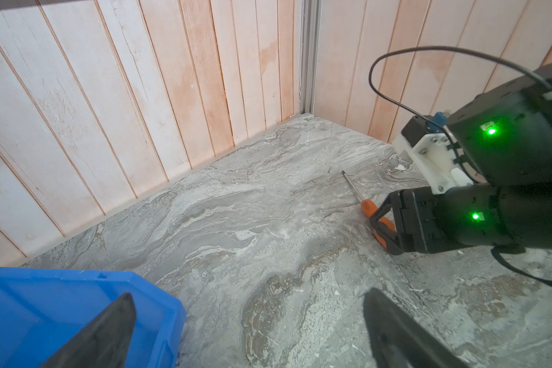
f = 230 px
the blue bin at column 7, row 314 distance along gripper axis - 124mm.
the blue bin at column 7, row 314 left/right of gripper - Left.
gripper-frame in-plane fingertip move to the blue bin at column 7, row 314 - Left 303mm, down 193mm.
